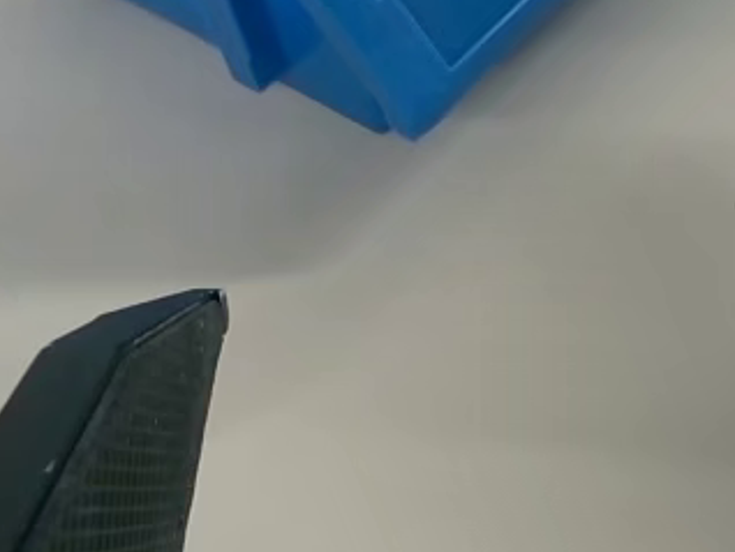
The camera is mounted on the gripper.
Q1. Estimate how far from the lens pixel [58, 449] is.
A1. Roughly 6.7 centimetres from the viewpoint.

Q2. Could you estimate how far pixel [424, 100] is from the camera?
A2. Roughly 19.0 centimetres.

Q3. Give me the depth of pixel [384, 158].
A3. 22.3 centimetres or so.

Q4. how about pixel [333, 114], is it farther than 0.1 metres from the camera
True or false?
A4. true

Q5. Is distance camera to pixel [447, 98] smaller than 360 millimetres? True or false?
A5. true

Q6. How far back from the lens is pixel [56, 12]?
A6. 29.4 centimetres, roughly.

